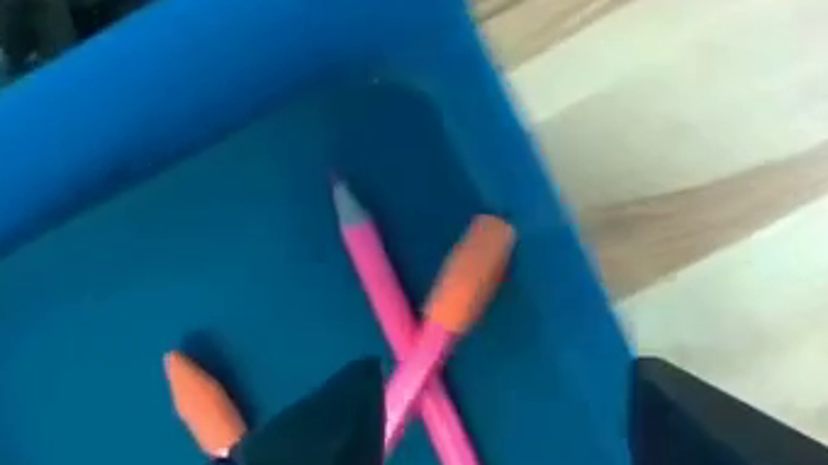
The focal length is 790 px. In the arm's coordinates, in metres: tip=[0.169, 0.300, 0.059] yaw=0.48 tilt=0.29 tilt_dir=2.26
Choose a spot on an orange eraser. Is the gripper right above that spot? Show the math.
Orange eraser: pixel (473, 269)
Spot straight below the gripper: (513, 326)
Gap right in the image ≈ -0.009 m
Gap up in the image ≈ 0.014 m
Image right, in the arm's axes = (cos(yaw), sin(yaw)) = (cos(0.48), sin(0.48)) = (0.887, 0.462)
Image up, in the arm's axes = (-sin(yaw), cos(yaw)) = (-0.462, 0.887)
Move = gap right · image right + gap up · image up = -0.009 · (0.887, 0.462) + 0.014 · (-0.462, 0.887) = (-0.014, 0.008) m
Target = tip + move = (0.169, 0.300) + (-0.014, 0.008) = (0.155, 0.308) m
Length of the move = √((-0.014)² + 0.008²) = 0.016 m
Lined up (within 0.02 m)? 0.016 < 0.02, so yes
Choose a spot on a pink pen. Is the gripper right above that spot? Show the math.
Pink pen: pixel (359, 232)
Spot straight below the gripper: (513, 326)
Gap right in the image ≈ -0.034 m
Gap up in the image ≈ 0.021 m
Image right, in the arm's axes = (cos(yaw), sin(yaw)) = (cos(0.48), sin(0.48)) = (0.887, 0.462)
Image up, in the arm's axes = (-sin(yaw), cos(yaw)) = (-0.462, 0.887)
Move = gap right · image right + gap up · image up = -0.034 · (0.887, 0.462) + 0.021 · (-0.462, 0.887) = (-0.040, 0.003) m
Target = tip + move = (0.169, 0.300) + (-0.040, 0.003) = (0.129, 0.303) m
Length of the move = √((-0.040)² + 0.003²) = 0.040 m
Lined up (within 0.02 m)? 0.040 ≥ 0.02, so no
